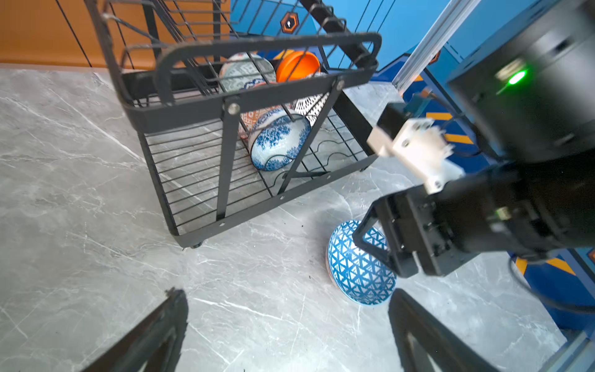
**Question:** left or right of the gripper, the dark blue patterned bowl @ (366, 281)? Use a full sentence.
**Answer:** With respect to the fingers, the dark blue patterned bowl @ (366, 281) is located on the right.

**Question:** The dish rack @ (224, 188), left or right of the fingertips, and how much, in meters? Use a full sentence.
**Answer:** The side offset from the fingertips to the dish rack @ (224, 188) works out to 0.07 meters to the left.

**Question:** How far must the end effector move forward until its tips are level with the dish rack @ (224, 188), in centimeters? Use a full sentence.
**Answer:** The remaining forward travel before the fingers are even with the dish rack @ (224, 188) is 13 centimeters.

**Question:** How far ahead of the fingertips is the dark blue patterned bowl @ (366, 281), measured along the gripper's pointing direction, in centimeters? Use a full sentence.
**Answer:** The dark blue patterned bowl @ (366, 281) lies ahead of the gripper tips, along the gripper axis, by 17 centimeters.

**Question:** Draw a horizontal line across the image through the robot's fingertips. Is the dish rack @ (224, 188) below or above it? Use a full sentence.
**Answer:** In the image, the dish rack @ (224, 188) is above the robot's fingertips.

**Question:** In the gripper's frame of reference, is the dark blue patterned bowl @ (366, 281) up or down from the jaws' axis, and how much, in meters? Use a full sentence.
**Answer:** The gripper's vertical error to the dark blue patterned bowl @ (366, 281), expressed in its own frame, is 0.19 meters down.

